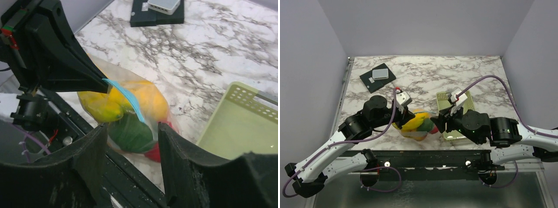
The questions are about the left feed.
[request] Say whether the arm needs to shift left or right to align with the zip-top bag at (113, 108).
[reply] left
[request] Compute the lateral displacement of the green basket at (243, 125) from the center of the fingertips. I need it in centimeters. Use signs: + is right.
[reply] 28.4
[request] Moving forward 10 cm along where it's aimed, does the hand stay short of the zip-top bag at (113, 108)? True or false?
[reply] False.
[request] Moving forward 9 cm along where it's aimed, does the hand stay short of the green basket at (243, 125)? True or false?
[reply] True.
